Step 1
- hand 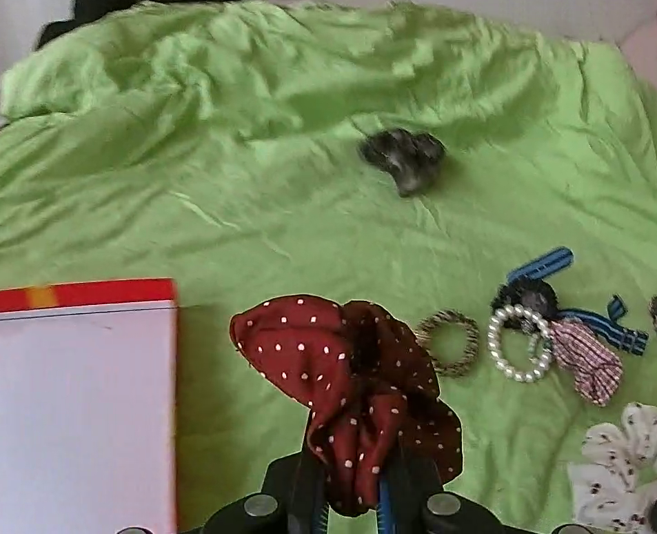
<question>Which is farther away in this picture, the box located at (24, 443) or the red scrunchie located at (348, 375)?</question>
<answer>box</answer>
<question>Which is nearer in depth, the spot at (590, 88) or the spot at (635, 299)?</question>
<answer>spot at (635, 299)</answer>
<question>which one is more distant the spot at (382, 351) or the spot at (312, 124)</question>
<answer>spot at (312, 124)</answer>
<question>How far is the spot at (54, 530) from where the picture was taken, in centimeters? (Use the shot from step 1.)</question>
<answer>17.9</answer>
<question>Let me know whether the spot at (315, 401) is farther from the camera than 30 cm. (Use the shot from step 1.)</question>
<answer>No.</answer>
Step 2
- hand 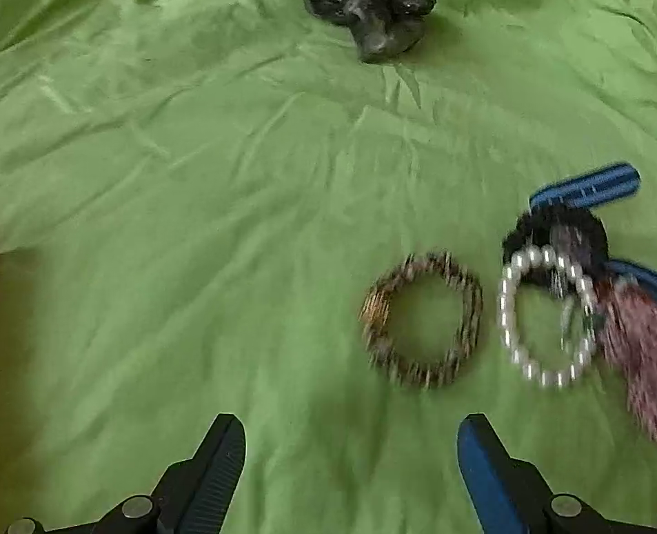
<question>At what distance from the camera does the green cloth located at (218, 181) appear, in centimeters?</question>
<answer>20.4</answer>
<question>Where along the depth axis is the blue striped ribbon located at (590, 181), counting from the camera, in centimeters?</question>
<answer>19.6</answer>
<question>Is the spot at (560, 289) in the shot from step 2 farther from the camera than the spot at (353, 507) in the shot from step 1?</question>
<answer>Yes.</answer>
